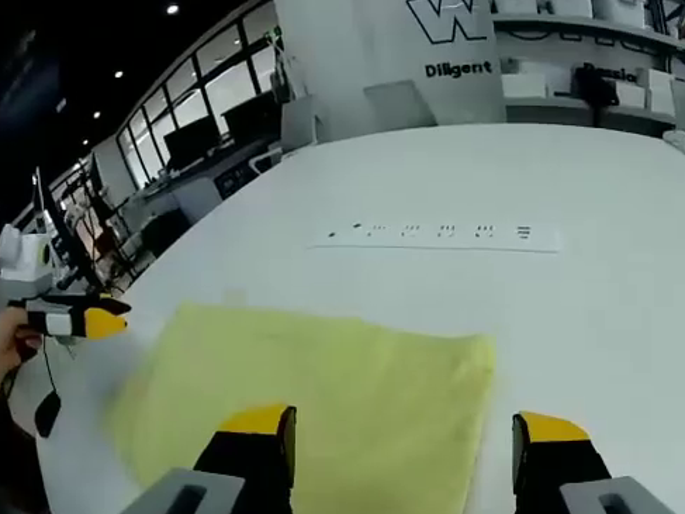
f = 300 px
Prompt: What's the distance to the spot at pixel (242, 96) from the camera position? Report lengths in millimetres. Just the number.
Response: 3292

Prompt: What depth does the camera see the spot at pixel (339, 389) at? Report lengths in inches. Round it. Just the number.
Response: 7

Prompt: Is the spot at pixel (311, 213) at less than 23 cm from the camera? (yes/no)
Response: no

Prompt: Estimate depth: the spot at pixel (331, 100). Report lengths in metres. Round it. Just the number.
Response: 2.15

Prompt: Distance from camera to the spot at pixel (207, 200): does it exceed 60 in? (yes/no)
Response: yes

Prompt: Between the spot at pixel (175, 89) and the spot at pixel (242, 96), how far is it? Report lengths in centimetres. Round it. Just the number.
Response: 165

